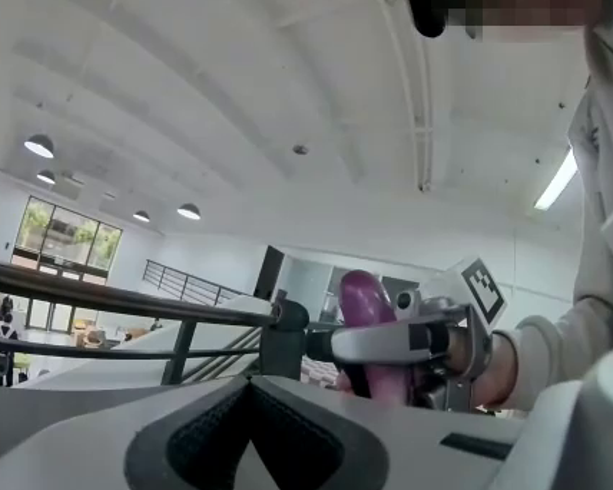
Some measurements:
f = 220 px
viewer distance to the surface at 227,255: 5.26m
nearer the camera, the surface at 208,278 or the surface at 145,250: the surface at 208,278
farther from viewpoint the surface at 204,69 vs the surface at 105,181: the surface at 105,181
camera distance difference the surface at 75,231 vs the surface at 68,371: 3.54m
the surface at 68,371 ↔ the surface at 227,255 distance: 4.37m
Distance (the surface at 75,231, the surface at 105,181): 2.32m
